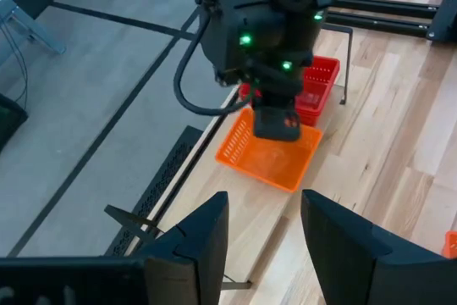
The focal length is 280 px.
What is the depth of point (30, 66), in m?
2.655
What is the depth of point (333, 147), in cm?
53.4
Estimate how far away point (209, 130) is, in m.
0.611
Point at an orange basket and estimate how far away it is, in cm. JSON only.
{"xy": [272, 160], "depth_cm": 50.9}
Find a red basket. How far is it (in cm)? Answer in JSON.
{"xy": [322, 73], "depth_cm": 50.6}
